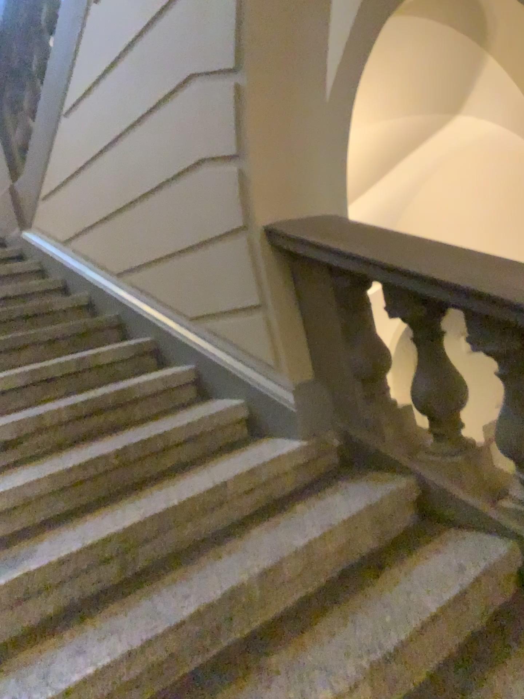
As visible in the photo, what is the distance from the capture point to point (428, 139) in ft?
15.4

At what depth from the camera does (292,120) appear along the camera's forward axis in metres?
2.19

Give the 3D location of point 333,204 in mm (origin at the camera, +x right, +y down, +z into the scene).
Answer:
(293, -555, 2369)

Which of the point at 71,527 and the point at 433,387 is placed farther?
the point at 433,387

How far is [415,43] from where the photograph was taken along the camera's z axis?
3703 millimetres

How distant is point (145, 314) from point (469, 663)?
2033 mm

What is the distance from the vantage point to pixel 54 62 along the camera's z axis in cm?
318

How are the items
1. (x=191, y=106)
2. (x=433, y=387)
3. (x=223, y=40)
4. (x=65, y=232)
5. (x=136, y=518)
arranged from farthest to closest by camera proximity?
(x=65, y=232)
(x=191, y=106)
(x=223, y=40)
(x=433, y=387)
(x=136, y=518)

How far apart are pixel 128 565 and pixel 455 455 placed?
3.53ft

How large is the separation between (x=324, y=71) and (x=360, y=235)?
2.25ft

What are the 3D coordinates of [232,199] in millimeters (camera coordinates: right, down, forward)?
(-108, -539, 2211)

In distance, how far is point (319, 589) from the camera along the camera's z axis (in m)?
1.66

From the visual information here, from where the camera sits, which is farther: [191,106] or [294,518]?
[191,106]

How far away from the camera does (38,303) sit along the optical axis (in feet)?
11.0

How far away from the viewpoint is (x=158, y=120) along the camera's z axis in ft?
8.19

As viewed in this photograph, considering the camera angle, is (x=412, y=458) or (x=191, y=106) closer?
(x=412, y=458)

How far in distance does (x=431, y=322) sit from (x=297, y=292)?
55cm

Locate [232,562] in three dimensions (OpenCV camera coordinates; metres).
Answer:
(-0.08, 0.60, 1.60)

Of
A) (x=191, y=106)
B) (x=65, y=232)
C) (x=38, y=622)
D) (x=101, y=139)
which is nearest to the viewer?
(x=38, y=622)

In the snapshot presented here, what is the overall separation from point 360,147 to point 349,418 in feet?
10.1

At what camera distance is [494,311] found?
5.11 ft

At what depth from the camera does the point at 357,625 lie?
145 centimetres

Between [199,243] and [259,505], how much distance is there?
3.66ft
